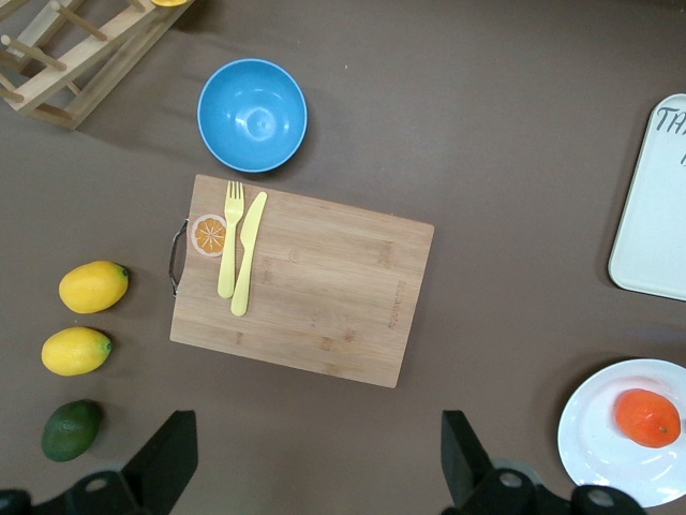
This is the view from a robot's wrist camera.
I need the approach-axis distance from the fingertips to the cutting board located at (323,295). 16.1 in more.
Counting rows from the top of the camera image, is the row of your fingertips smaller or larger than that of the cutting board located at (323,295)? The row number is larger for the fingertips.
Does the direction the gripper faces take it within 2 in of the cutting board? yes
